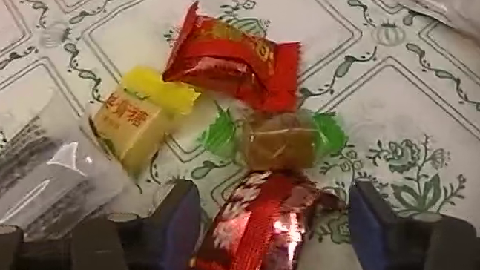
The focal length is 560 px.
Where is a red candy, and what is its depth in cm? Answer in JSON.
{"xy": [248, 254], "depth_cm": 14.5}
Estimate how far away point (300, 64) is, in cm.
20.2
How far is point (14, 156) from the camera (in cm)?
15.1
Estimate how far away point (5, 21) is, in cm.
21.5
